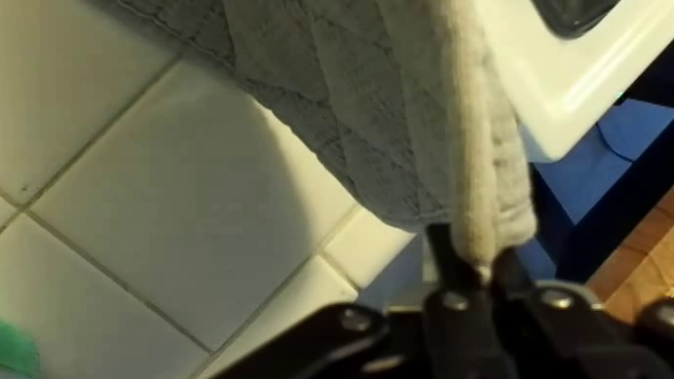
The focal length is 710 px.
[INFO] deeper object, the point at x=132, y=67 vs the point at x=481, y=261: The point at x=132, y=67
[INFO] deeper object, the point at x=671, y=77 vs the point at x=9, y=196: The point at x=671, y=77
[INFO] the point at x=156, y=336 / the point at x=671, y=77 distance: 609 mm
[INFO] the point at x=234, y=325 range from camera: 339 mm
